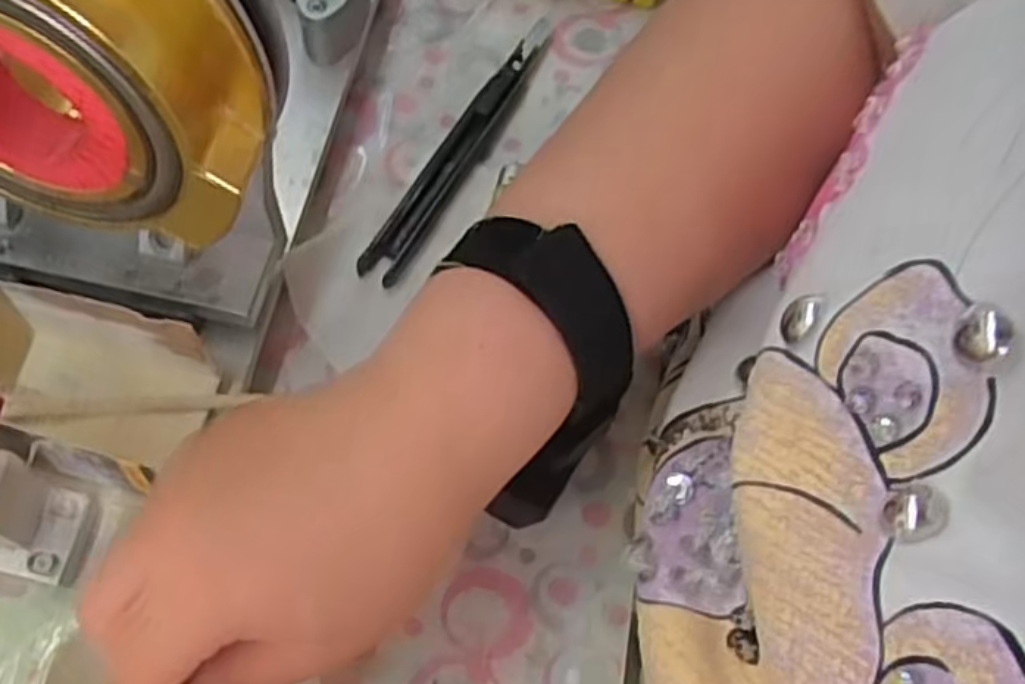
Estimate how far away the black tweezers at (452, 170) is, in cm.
38.7
